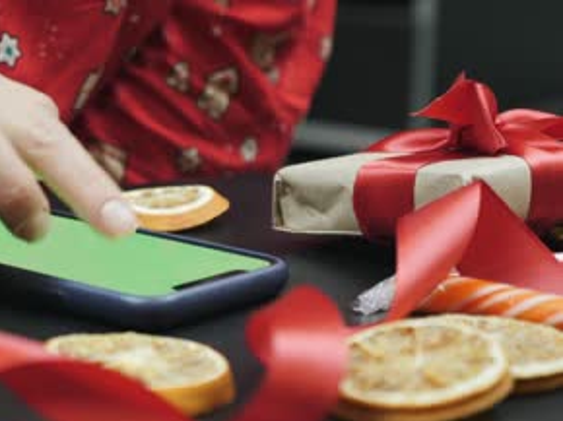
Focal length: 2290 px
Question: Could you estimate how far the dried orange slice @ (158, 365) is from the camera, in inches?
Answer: Roughly 26.9in.

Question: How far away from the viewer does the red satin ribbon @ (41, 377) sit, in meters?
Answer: Roughly 0.654m.

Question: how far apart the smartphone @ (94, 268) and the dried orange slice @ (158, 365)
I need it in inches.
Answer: Roughly 4.1in.

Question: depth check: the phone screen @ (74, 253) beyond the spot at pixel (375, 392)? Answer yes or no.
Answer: Yes.

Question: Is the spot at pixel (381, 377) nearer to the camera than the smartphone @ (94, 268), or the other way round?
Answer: The spot at pixel (381, 377).

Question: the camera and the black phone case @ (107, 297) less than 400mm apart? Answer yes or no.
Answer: No.

